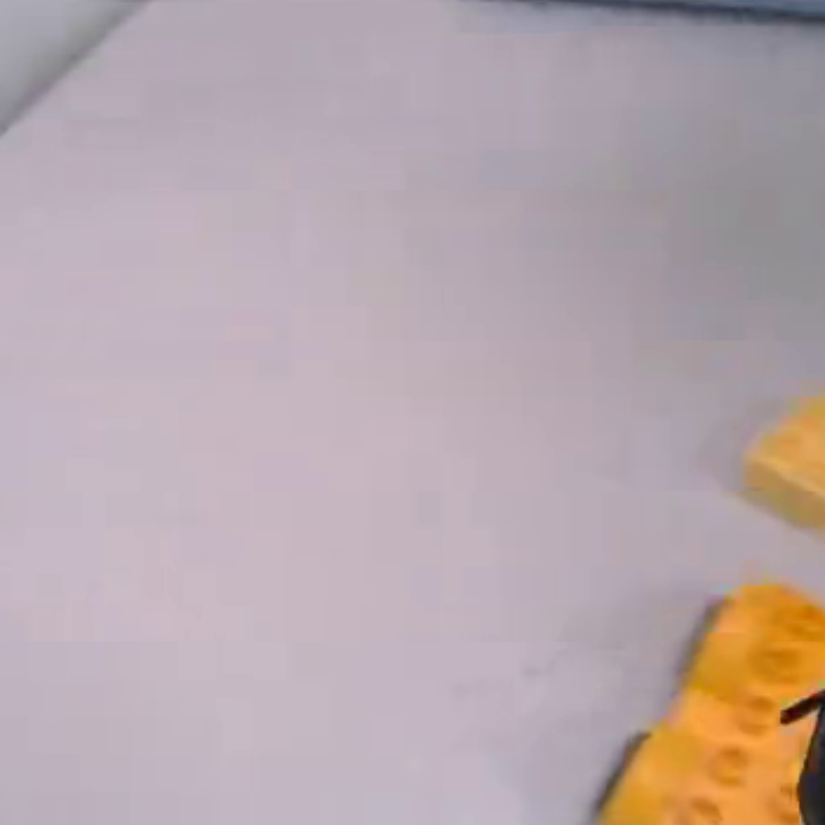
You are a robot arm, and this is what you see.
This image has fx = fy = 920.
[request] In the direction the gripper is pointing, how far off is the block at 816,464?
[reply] 18cm ahead.
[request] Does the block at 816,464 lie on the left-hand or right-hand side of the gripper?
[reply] Should be right.
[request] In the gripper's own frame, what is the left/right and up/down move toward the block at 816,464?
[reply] You'd move 14cm to the right and 6cm down.
